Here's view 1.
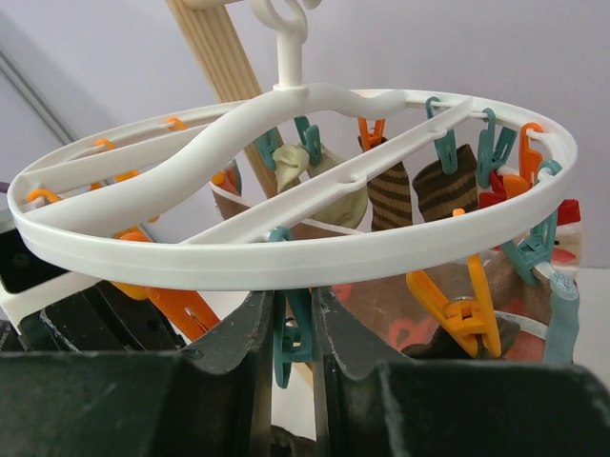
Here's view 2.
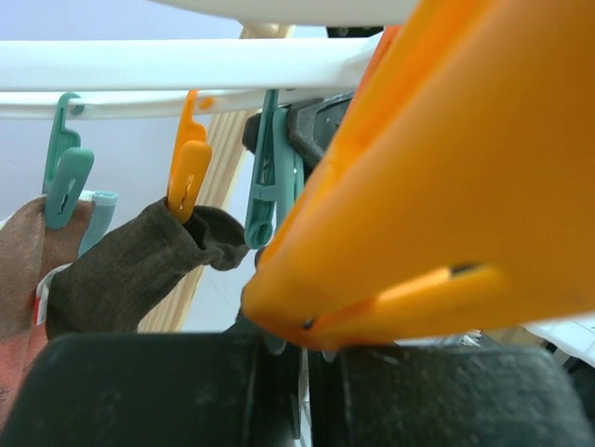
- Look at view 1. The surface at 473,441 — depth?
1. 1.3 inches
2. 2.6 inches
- 1. 1.3 inches
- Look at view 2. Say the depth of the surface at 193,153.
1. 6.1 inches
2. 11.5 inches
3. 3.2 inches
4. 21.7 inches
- 1. 6.1 inches
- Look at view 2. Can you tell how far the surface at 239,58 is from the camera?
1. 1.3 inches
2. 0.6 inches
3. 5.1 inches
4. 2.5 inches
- 3. 5.1 inches
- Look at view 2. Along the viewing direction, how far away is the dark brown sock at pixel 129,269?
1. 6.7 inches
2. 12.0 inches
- 1. 6.7 inches
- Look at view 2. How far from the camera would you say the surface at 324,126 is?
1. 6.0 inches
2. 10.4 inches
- 1. 6.0 inches
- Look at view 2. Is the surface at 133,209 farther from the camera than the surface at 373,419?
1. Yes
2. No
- 1. Yes
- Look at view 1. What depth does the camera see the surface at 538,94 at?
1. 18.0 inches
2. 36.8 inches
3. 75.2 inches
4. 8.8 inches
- 1. 18.0 inches
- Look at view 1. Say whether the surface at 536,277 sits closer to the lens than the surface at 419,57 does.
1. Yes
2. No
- 1. Yes
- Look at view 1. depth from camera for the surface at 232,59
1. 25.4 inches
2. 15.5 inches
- 2. 15.5 inches
